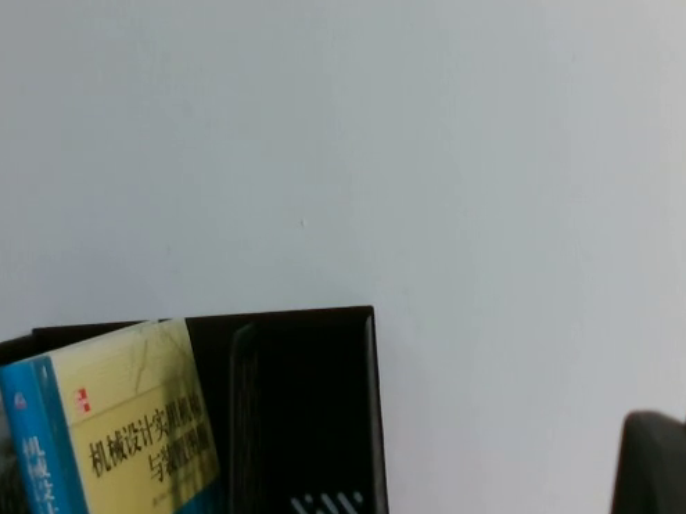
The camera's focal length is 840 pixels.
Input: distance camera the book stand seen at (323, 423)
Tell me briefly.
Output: 587 mm from the camera.
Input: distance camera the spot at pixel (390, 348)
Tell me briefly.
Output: 583 mm from the camera.
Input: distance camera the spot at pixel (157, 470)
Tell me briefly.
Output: 507 mm from the camera.
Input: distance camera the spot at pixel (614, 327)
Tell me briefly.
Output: 563 mm from the camera.
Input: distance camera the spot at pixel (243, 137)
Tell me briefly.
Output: 582 mm from the camera.
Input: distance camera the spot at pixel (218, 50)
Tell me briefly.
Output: 583 mm from the camera.
